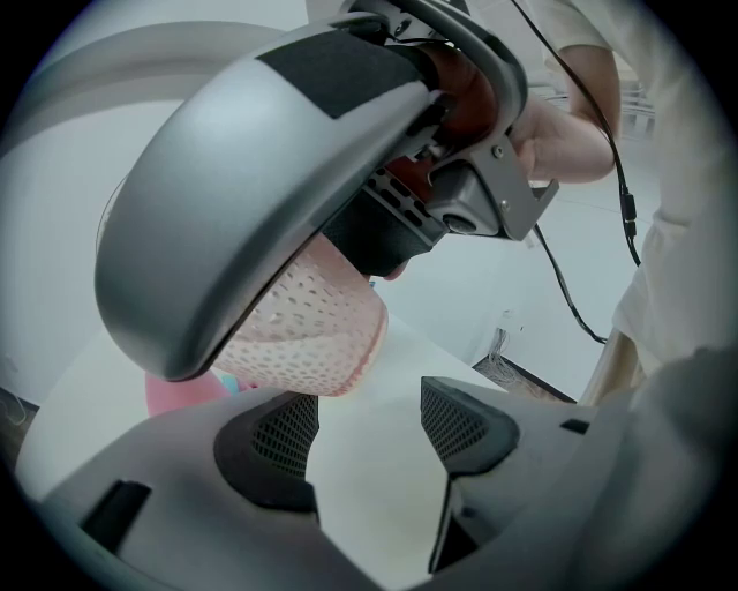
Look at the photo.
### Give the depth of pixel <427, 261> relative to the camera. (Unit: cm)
83 centimeters

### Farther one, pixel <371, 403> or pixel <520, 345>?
Pixel <520, 345>

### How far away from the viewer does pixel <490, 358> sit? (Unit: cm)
190 centimeters

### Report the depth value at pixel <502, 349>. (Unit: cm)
188 centimeters

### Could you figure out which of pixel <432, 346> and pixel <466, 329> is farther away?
Pixel <466, 329>

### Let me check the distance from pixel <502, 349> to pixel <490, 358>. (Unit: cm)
20 centimeters

